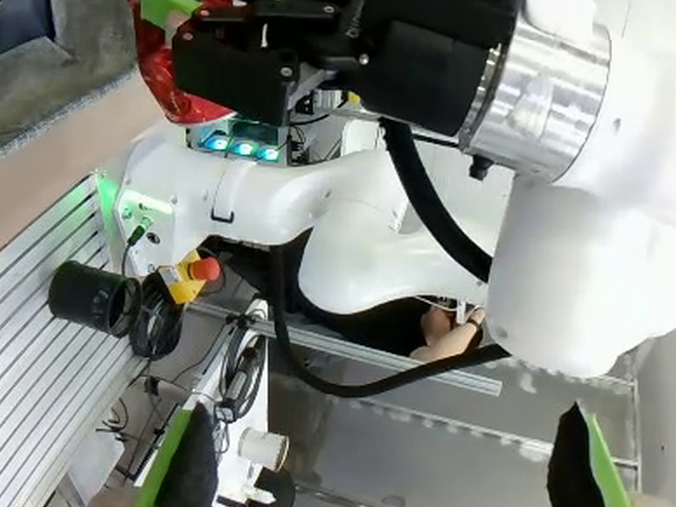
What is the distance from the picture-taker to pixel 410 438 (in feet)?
10.51

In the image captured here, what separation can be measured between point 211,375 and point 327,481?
211.9cm

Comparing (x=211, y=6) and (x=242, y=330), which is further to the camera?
(x=242, y=330)

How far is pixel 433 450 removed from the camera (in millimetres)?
3151

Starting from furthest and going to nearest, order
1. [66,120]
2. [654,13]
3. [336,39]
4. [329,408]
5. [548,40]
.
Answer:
[329,408]
[654,13]
[66,120]
[336,39]
[548,40]

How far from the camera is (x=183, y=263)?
3.320 feet

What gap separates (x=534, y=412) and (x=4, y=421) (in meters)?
3.09

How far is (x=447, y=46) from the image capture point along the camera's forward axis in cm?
26.7

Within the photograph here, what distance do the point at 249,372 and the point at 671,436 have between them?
2613 millimetres

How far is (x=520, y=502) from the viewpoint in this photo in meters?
2.93

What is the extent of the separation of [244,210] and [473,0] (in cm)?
62.3

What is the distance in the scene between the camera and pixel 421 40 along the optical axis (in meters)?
0.27

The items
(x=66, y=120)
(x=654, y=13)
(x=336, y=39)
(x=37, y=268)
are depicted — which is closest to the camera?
(x=336, y=39)

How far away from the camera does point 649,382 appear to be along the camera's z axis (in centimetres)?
342.7

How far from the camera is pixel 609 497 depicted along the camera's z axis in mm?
101

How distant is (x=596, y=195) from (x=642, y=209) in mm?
25

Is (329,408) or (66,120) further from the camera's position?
(329,408)

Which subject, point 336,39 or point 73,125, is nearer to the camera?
point 336,39

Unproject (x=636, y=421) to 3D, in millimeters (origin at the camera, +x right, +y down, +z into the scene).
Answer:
(1733, 967, 3288)

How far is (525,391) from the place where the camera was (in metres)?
3.43

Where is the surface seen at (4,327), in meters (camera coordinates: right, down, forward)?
(-0.406, 0.087, 0.689)

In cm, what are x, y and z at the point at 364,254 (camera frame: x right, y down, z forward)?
(3.2, 0.1, 77.7)

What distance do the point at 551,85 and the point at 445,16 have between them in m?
0.06
